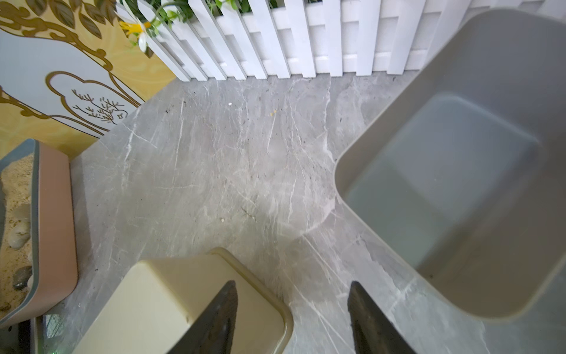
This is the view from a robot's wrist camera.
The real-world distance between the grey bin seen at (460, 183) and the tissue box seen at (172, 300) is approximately 11 in.
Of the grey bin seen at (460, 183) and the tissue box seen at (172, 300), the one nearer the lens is the tissue box.
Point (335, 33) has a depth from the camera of 9 in.
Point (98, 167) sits 13 in from the camera.
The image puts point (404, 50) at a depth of 9 in.
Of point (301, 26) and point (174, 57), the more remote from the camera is point (174, 57).
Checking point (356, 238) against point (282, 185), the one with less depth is point (356, 238).
